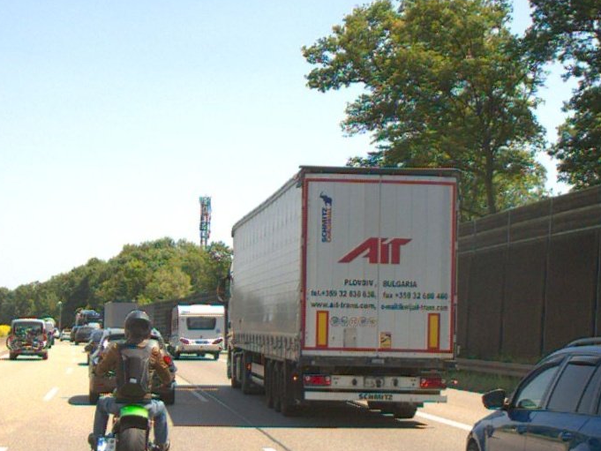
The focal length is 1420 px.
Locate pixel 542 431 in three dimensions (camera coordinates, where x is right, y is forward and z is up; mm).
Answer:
(1687, 10084, -1371)

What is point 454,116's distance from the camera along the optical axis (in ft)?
257

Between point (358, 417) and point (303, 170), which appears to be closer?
point (303, 170)

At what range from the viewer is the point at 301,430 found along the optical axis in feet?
73.7

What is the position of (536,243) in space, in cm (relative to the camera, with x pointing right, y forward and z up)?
(659, 4093, -49)

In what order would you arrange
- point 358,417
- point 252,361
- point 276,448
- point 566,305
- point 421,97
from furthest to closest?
point 421,97
point 566,305
point 252,361
point 358,417
point 276,448

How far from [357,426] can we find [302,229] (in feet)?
10.5

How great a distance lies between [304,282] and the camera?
74.0 feet

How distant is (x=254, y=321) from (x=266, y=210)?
2.88m

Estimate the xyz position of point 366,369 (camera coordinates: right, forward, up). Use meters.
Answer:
(1.30, 28.24, -2.71)

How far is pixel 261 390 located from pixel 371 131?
46687 millimetres

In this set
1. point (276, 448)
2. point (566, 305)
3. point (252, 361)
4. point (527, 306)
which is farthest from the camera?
point (527, 306)

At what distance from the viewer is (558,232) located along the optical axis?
1540 inches

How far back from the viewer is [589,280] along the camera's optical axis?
3639cm

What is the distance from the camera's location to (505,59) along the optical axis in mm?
77806

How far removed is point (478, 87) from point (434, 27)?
18.9 feet

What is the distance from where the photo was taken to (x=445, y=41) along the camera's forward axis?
78.4m

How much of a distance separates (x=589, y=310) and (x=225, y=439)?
18391mm

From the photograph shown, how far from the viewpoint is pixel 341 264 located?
2283cm

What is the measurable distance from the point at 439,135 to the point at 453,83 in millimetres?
2797

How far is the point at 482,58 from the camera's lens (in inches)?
3066

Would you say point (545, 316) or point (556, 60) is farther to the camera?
point (556, 60)

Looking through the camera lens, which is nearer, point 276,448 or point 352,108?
point 276,448
